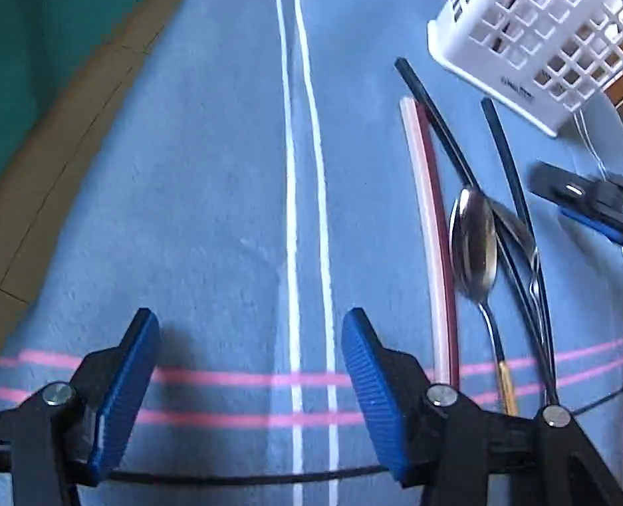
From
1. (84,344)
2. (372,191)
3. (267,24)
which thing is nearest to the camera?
(84,344)

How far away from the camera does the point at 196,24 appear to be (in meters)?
0.193

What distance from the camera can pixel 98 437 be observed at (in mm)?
66

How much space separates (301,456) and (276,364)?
1.36 inches

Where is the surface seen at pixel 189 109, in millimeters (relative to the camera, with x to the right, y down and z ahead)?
(-53, -64, 168)

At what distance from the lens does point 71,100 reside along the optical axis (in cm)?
66.1

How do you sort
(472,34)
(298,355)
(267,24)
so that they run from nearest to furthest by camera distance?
(298,355)
(267,24)
(472,34)

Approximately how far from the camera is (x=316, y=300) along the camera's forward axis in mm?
156

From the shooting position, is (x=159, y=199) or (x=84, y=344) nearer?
(x=84, y=344)

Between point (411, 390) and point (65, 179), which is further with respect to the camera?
point (65, 179)

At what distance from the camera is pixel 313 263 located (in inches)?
6.36

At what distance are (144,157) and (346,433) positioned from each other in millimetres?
132

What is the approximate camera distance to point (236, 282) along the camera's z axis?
146 mm

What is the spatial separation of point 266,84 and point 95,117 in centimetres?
64.3

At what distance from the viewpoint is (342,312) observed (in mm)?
158

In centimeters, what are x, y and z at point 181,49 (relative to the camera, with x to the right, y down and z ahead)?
(-6.4, -10.3, 18.2)

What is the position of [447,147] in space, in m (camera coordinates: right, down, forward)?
(0.082, -0.059, 0.226)

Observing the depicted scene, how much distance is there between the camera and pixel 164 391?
0.121 metres

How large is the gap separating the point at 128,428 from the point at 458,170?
0.208 meters

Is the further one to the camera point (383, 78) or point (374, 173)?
point (383, 78)

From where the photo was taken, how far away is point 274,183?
0.556ft

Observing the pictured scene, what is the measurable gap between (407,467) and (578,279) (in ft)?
0.776

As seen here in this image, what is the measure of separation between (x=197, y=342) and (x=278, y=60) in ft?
0.501
